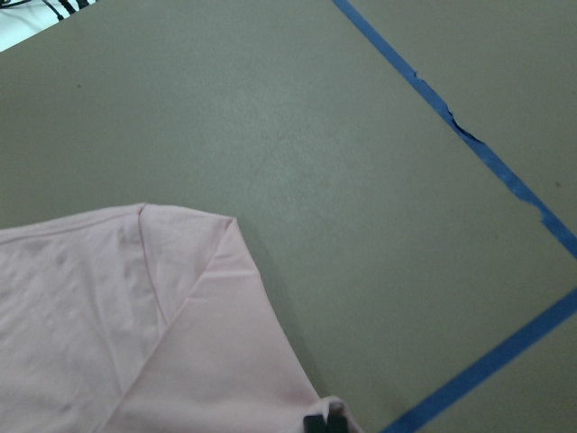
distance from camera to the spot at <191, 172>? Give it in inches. Around 11.4 in.
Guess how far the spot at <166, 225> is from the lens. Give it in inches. Around 10.7 in.
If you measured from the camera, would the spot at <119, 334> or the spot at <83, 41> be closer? The spot at <119, 334>.
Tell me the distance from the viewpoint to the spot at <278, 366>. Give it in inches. Around 9.0 in.
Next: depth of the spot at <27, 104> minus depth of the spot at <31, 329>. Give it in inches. Around 2.8 in.
